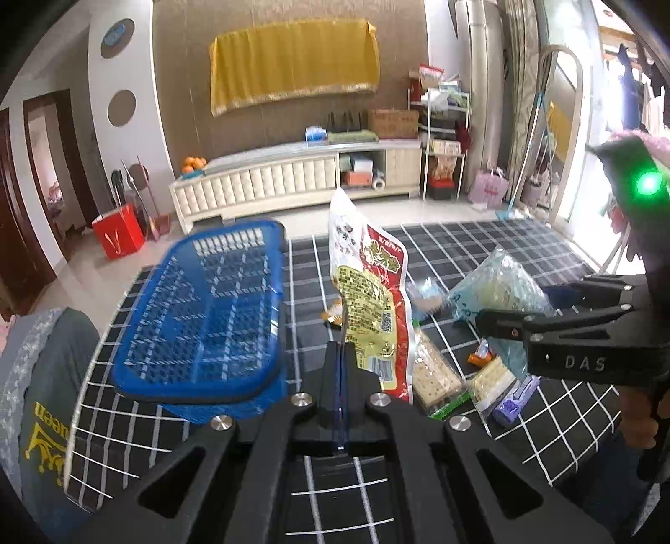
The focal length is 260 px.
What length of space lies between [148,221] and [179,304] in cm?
188.0

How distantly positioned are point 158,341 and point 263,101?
1.734 metres

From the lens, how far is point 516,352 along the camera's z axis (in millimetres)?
128

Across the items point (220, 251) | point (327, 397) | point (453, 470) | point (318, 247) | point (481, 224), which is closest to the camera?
point (453, 470)

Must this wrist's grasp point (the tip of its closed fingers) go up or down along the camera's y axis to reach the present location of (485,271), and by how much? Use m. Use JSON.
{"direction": "up", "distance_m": 0.041}

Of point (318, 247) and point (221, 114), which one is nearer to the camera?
point (318, 247)

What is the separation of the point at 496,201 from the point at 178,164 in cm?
245.3

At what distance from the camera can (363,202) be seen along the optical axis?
170.5 centimetres

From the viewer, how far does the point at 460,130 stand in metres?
1.390

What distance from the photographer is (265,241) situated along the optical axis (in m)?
0.360

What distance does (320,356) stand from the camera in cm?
32.2

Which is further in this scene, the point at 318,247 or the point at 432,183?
the point at 432,183

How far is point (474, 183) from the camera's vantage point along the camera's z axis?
1.609 meters

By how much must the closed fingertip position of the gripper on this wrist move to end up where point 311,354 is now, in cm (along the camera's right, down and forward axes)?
(-3.5, 6.2, 19.6)

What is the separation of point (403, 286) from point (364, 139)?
1.581 metres

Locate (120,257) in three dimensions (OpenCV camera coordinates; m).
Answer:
(-1.695, -0.180, 1.451)

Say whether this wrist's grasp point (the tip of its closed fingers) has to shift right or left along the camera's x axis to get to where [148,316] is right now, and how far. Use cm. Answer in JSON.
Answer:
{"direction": "left", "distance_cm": 21.9}

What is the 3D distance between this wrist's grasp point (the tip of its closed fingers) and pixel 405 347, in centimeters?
4.7

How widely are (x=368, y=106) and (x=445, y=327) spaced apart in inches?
71.79

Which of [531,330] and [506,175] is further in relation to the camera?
[506,175]

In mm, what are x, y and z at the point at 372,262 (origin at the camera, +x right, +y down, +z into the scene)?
(22, -11, 161)

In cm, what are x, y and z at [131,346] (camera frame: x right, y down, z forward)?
(-21.1, 6.7, 19.2)

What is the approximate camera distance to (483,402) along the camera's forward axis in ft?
0.753

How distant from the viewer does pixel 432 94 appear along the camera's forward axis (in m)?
1.243

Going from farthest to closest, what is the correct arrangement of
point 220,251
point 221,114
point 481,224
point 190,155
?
point 190,155 > point 221,114 > point 481,224 > point 220,251

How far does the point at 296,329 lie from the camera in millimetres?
359

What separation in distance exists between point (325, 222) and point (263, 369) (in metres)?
1.399
